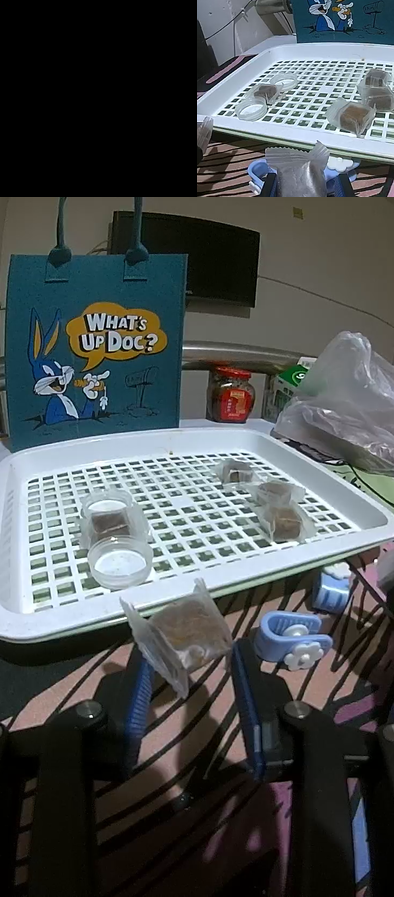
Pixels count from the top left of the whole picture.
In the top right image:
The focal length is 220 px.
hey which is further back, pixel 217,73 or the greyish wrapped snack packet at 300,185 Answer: pixel 217,73
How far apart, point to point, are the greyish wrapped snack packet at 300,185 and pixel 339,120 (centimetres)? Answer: 11.5
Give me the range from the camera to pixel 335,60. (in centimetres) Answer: 38.6
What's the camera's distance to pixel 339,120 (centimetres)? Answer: 21.2
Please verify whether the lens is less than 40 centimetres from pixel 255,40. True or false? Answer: false
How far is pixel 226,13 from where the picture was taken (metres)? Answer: 0.578
